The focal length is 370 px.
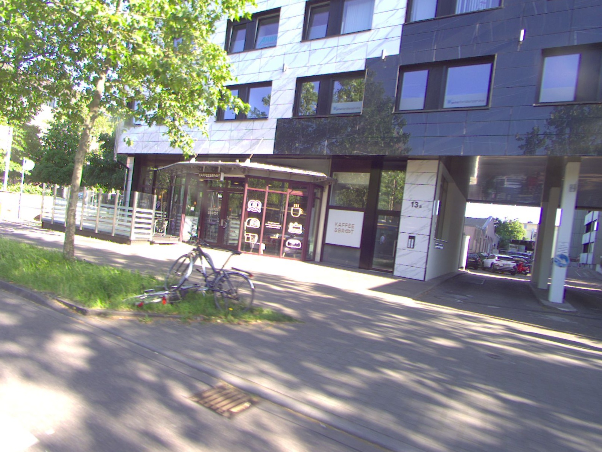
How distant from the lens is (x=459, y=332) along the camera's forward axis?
22.1 ft

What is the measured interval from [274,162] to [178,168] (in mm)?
4345

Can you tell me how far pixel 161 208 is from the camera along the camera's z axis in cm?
2310

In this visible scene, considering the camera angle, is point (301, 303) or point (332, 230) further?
point (332, 230)

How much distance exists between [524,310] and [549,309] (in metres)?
1.09

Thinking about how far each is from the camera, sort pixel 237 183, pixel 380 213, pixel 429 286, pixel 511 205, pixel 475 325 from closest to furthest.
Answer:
pixel 475 325
pixel 429 286
pixel 380 213
pixel 237 183
pixel 511 205

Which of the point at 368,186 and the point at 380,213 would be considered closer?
the point at 380,213

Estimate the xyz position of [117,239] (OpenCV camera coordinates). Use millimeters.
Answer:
(-7516, 540, 14811)

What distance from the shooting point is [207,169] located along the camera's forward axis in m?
16.0

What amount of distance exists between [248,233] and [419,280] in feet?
22.0

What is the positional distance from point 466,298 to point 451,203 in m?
7.28

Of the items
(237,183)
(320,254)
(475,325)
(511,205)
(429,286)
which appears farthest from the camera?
(511,205)

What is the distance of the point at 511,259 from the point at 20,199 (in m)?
36.0

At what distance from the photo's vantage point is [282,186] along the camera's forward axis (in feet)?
48.9

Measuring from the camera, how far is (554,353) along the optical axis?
6.12 m

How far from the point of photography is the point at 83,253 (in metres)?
10.9

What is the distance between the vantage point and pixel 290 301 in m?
7.61

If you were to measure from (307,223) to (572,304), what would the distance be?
30.5ft

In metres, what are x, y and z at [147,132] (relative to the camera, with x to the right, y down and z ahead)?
(-8.16, -4.78, 19.46)

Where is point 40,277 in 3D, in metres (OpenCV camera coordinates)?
(-4.60, 0.88, 6.30)

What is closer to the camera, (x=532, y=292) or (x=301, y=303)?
(x=301, y=303)

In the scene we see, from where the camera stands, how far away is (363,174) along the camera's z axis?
611 inches

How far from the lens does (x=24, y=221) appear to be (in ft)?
67.7
